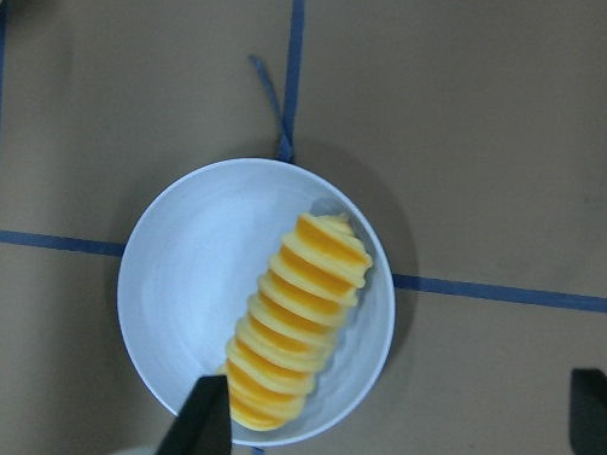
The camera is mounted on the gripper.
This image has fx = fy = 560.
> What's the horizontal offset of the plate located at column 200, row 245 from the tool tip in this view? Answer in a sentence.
Relative to the jaws, the side-to-side position of the plate located at column 200, row 245 is 127 mm left.
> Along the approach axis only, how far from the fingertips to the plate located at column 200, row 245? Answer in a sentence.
The fingertips would draw even with the plate located at column 200, row 245 after a forward move of 256 mm.
